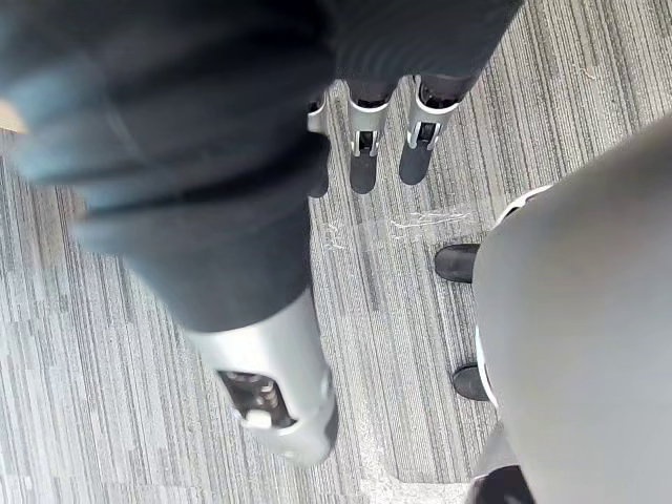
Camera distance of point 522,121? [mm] 531
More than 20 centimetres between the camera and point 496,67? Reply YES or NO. YES
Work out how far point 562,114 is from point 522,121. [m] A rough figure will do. 0.06
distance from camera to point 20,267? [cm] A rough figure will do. 94
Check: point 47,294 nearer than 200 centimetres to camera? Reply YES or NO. YES
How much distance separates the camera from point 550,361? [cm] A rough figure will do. 10
